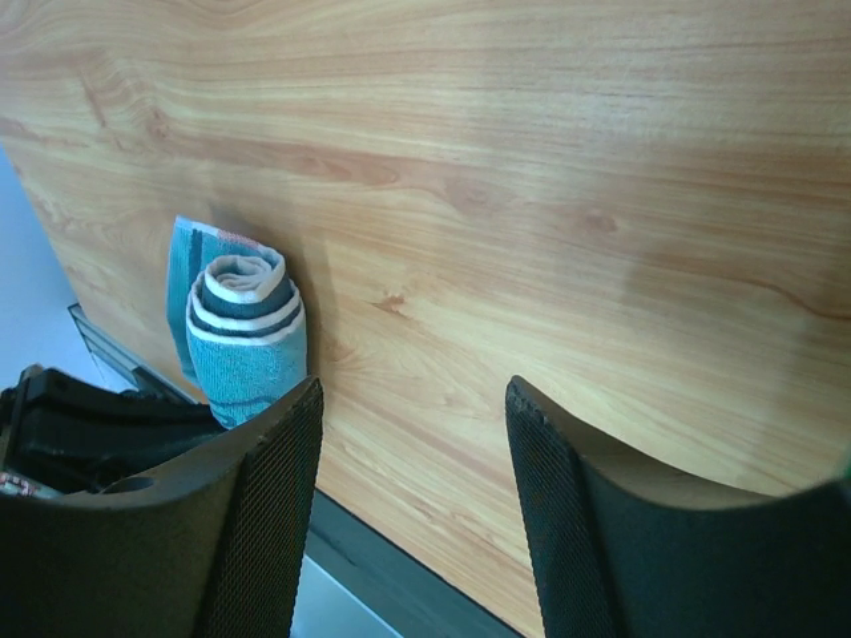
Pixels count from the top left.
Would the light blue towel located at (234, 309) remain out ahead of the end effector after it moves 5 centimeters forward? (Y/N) Y
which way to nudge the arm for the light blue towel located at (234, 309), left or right The light blue towel located at (234, 309)? left.
